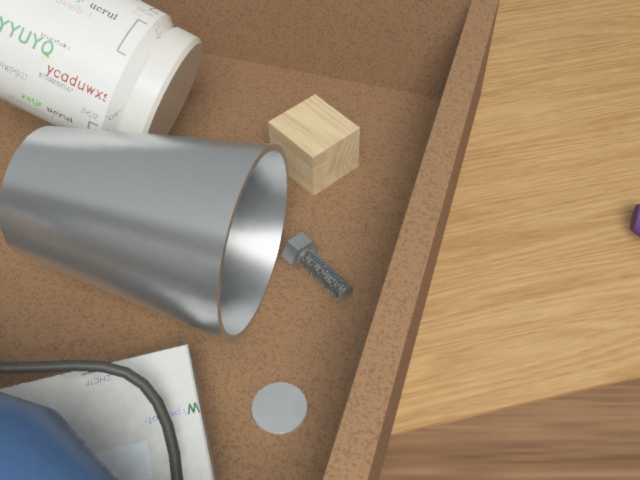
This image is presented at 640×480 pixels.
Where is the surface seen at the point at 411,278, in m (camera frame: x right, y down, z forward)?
(0.035, 0.015, 0.290)

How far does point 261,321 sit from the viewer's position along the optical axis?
0.36 metres

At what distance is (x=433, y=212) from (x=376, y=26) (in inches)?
6.62

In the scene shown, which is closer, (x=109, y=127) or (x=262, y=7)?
(x=109, y=127)

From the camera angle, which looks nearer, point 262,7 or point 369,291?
point 369,291

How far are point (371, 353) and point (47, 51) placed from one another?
203mm

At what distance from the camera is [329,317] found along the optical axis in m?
0.36

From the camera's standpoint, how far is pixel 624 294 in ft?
1.23

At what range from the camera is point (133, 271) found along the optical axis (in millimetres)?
311

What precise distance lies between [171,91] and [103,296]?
0.345 feet

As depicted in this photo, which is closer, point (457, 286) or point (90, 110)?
point (90, 110)

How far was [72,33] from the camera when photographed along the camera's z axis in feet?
1.13

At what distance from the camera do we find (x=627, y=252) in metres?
0.39

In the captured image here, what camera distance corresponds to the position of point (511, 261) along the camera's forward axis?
1.273 ft

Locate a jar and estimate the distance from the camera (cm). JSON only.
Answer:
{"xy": [96, 63], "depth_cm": 34.6}

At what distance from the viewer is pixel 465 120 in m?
0.34

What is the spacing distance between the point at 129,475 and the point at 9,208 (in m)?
0.12

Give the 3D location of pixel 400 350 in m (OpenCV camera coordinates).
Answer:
(0.028, 0.039, 0.270)

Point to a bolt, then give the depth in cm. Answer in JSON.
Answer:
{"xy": [315, 265], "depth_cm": 36.9}
